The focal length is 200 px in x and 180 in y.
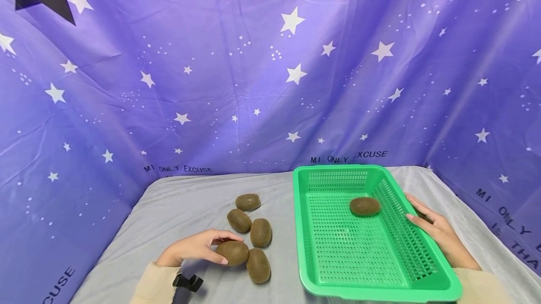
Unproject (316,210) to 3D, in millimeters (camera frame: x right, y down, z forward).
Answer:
(142, 189, 576)

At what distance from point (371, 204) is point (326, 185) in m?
0.139

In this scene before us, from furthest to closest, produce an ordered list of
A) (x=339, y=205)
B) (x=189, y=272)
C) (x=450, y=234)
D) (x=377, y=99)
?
(x=339, y=205) > (x=377, y=99) > (x=189, y=272) > (x=450, y=234)

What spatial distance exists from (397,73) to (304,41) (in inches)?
9.59

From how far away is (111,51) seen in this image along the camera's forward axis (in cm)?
47.7

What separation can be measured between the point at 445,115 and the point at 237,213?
26.77 inches

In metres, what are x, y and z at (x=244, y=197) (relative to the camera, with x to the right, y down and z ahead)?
(-0.071, 0.154, 0.600)

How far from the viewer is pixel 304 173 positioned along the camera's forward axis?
590 millimetres

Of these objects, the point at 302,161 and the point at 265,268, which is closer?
the point at 265,268

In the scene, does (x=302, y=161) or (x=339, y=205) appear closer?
(x=339, y=205)

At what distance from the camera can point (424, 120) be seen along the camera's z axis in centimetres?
58.1

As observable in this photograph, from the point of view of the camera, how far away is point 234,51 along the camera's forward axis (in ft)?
1.519

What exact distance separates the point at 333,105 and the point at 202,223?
0.538m

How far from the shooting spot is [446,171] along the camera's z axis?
24.04 inches

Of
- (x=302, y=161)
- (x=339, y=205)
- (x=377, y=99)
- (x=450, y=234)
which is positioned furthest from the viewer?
(x=302, y=161)

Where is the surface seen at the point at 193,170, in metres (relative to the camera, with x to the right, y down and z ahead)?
(-0.274, 0.077, 0.724)

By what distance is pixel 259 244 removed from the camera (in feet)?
1.607

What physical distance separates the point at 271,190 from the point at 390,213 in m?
0.340

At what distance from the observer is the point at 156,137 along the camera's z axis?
2.103 ft

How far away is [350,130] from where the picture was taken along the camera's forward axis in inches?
23.43

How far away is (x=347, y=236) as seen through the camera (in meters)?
0.507

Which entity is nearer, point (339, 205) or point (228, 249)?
point (228, 249)

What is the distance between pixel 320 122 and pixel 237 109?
0.833 feet
